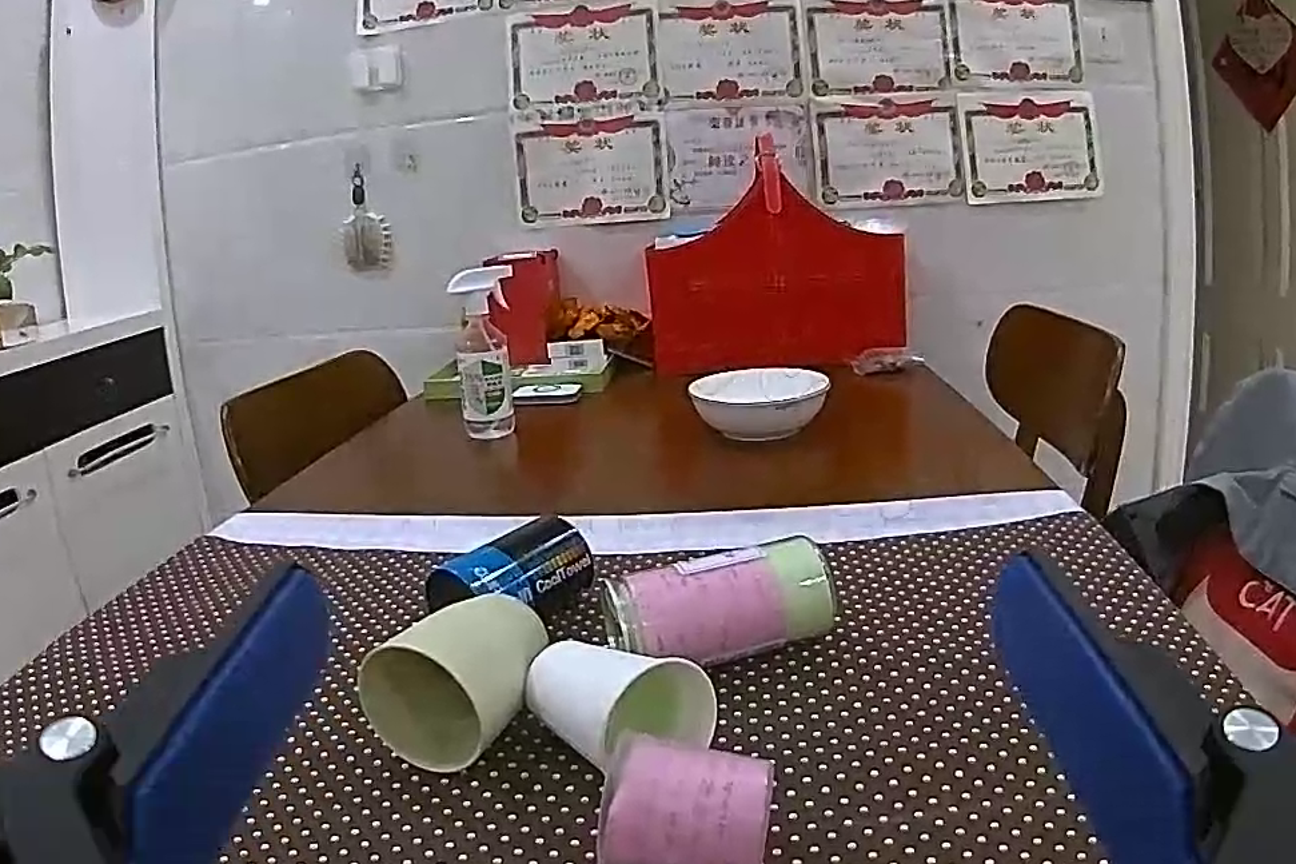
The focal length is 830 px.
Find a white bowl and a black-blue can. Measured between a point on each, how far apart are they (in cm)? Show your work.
White bowl: at (765, 403), depth ≈ 91.9 cm
Black-blue can: at (542, 566), depth ≈ 54.4 cm
Offset across the image ≈ 21.2 cm
Depth offset = 91.9 - 54.4 = 37.5 cm
Total distance = √(offset across the image² + depth offset²) = √(21.2² + 37.5²) = 43.1 cm
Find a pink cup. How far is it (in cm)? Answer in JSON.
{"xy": [676, 813], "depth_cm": 29.6}
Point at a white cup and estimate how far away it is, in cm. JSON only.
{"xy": [594, 693], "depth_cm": 37.3}
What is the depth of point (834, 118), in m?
1.442
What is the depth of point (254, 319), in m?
1.596
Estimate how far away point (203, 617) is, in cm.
55.4
